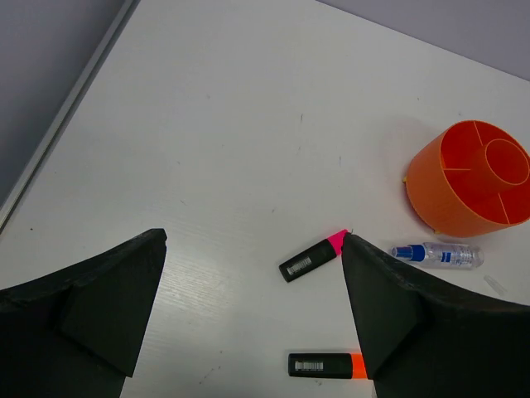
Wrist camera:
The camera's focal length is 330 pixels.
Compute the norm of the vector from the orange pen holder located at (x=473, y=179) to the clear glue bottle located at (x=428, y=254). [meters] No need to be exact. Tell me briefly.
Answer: ~0.11 m
